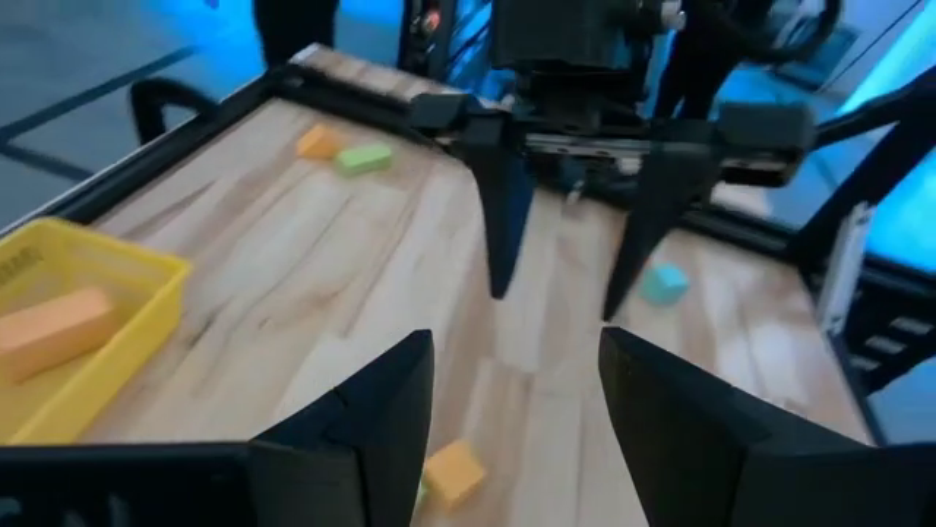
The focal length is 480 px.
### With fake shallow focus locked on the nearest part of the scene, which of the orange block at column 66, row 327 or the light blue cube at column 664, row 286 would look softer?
the light blue cube

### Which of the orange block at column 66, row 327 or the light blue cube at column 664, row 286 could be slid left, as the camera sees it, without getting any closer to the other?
the orange block

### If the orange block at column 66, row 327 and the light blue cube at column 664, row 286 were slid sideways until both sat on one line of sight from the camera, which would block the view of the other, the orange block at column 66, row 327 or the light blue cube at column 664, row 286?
the orange block

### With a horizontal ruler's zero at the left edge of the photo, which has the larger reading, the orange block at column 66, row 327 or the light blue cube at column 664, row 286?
the light blue cube

